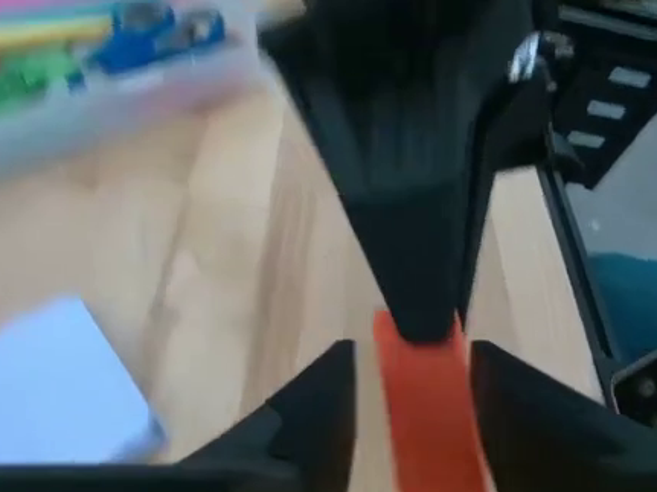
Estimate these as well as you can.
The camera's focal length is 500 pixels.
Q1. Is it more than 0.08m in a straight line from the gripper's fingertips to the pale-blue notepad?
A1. Yep

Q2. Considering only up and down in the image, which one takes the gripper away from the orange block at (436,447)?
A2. up

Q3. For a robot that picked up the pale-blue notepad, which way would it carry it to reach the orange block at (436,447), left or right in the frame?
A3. right

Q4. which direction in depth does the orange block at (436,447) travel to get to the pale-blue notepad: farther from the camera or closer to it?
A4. farther

